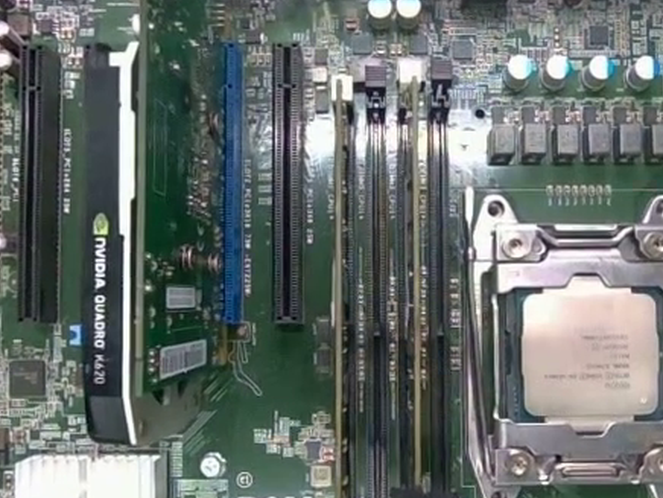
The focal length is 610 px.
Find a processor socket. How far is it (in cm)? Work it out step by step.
Location: (587, 354)
Endpoints: (590, 277), (590, 421)
Size in pixels = 421 − 277 = 144 px
Physical size ≈ 4.5 cm
Distance = focal length × physical size ÷ size in pixels = 610 × 4.5 ÷ 144 = 19.1 cm
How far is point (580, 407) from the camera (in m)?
0.190
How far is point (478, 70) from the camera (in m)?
0.201
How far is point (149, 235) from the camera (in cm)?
13.1
